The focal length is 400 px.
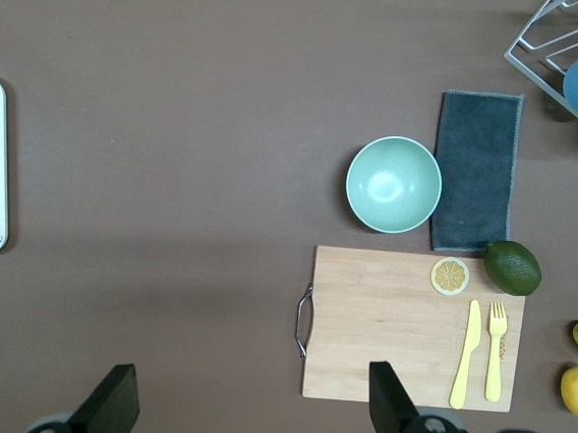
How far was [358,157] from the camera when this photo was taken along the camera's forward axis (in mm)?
552

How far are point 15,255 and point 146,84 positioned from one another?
1.061 ft

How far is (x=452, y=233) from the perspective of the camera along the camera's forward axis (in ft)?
1.953

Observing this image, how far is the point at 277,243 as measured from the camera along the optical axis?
0.592m

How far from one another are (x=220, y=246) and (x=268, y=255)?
73 millimetres

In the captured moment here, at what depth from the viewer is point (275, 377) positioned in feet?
1.975

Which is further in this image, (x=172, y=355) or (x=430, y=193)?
(x=172, y=355)

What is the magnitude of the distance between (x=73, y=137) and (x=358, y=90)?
1.395 ft

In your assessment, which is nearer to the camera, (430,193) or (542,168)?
(430,193)

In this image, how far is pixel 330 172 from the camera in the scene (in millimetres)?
589

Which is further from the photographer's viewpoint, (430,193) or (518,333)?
(518,333)

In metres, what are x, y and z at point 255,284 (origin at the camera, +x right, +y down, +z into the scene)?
(-0.050, 0.102, 0.593)

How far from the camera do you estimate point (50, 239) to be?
0.579 m

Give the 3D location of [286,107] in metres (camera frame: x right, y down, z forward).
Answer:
(-0.004, -0.160, 0.581)

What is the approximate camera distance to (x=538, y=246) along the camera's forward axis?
607 millimetres

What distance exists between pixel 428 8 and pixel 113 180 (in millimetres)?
528

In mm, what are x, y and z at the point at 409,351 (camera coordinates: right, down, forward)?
(183, 205, 597)

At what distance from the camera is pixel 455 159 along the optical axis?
59.1 cm

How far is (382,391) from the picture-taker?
127 mm

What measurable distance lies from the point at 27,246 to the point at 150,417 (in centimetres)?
32.2

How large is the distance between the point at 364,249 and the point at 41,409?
0.558 m
